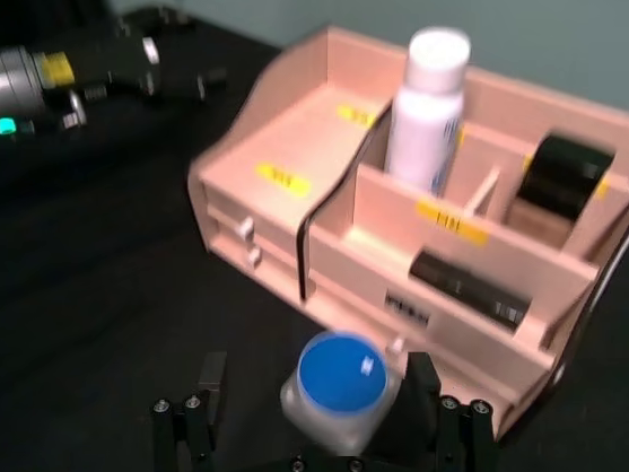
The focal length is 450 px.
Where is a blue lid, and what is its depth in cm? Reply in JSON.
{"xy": [342, 373], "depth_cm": 26.3}
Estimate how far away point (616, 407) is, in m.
0.295
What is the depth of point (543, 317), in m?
0.282
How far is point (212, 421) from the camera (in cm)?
13.5
